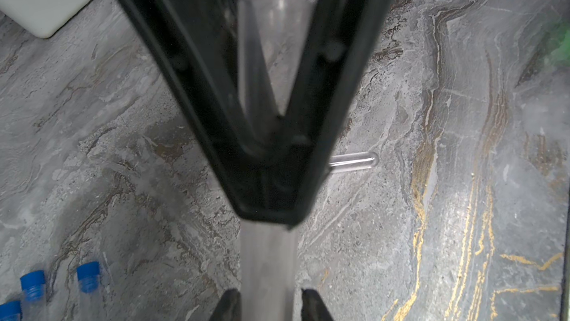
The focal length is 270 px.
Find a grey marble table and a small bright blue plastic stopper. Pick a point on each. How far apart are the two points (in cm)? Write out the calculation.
Grey marble table: at (434, 218), depth ≈ 21.3 cm
Small bright blue plastic stopper: at (31, 285), depth ≈ 23.0 cm
Gap in the image plane ≈ 34.0 cm
Depth gap = 23.0 - 21.3 = 1.7 cm
Total distance = sqrt(gap in the image plane^2 + depth gap^2) = sqrt(34.0^2 + 1.7^2) = 34.0 cm
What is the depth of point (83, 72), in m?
0.325
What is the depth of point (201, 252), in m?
0.230
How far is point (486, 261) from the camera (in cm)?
19.8
